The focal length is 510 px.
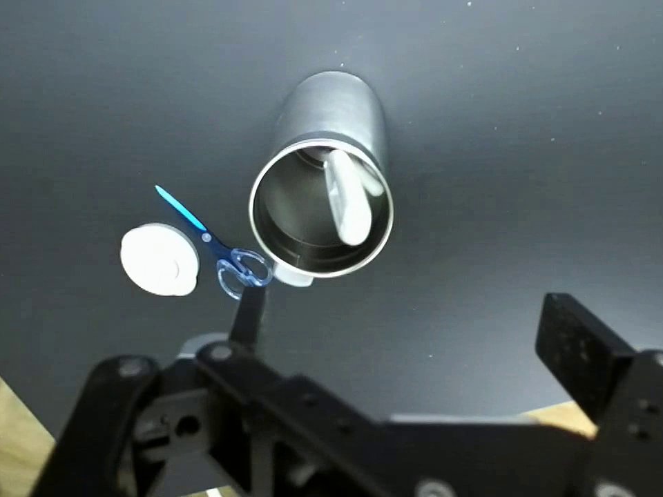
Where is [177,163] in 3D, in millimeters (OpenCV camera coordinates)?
(-162, -89, 526)

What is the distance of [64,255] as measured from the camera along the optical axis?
58.2 centimetres

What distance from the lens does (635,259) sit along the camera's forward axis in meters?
0.565

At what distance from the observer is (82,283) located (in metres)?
0.599

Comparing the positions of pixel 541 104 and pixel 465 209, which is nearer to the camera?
pixel 541 104

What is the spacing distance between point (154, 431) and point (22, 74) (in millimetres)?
513

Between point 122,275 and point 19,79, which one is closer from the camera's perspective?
point 19,79

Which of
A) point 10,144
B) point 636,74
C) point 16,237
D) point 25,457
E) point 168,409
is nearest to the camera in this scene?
point 168,409

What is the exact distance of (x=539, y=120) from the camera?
19.58 inches

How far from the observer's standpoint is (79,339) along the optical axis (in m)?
0.638

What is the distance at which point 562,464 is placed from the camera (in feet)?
0.286

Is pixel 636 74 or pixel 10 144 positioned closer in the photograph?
pixel 636 74

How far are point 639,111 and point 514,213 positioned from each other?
14.4 cm

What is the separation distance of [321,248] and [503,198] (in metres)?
0.274

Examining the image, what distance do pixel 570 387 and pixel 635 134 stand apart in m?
0.447

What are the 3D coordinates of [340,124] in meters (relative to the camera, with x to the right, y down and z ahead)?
(0.005, -0.079, 0.322)

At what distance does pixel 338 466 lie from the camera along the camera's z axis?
0.077 metres

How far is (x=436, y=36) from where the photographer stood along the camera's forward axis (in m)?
0.465

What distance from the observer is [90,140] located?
0.518 meters

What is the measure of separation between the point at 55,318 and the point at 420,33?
0.538 m

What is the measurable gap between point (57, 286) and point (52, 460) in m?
0.596

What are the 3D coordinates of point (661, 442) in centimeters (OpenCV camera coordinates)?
(5.4, 3.2, 8.5)

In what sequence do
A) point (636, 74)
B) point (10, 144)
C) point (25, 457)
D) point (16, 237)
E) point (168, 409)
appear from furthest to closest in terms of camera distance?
1. point (25, 457)
2. point (16, 237)
3. point (10, 144)
4. point (636, 74)
5. point (168, 409)
